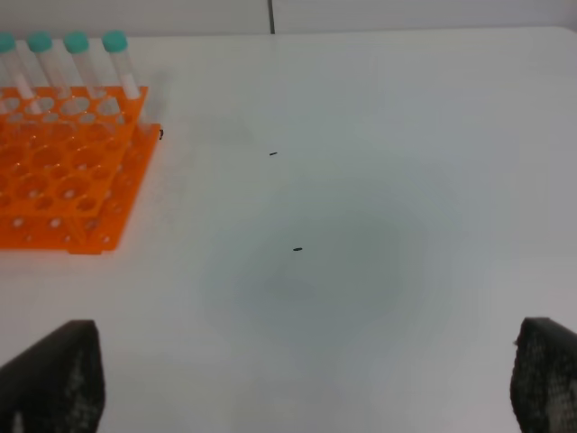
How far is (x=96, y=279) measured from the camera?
0.461 m

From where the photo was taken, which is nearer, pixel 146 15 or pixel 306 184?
pixel 306 184

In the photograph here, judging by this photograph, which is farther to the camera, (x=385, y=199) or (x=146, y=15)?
(x=146, y=15)

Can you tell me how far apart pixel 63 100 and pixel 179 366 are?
0.937ft

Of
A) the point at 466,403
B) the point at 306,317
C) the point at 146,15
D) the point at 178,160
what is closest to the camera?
the point at 466,403

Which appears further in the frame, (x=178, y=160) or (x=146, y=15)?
(x=146, y=15)

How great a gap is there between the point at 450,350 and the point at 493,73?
1.183 ft

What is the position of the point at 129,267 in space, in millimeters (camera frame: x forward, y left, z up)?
(468, 137, -43)

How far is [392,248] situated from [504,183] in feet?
0.439

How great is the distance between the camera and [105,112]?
530mm

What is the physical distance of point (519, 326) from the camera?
41.7cm

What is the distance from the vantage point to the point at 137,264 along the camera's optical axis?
0.469m

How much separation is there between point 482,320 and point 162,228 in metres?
0.280

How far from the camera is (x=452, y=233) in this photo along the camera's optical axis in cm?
47.9

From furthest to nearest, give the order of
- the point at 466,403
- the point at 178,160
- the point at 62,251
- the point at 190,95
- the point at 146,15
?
the point at 146,15 → the point at 190,95 → the point at 178,160 → the point at 62,251 → the point at 466,403

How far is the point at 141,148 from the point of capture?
1.806 ft

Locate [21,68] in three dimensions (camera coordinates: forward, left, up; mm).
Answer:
(507, 246, 136)

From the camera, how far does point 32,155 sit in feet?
1.612

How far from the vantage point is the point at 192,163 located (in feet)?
1.805

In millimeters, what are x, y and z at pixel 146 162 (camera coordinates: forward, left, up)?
(544, 142, 54)

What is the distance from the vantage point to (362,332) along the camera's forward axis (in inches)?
16.48

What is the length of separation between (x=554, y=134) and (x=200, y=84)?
0.384m

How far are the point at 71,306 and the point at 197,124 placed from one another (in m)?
0.236
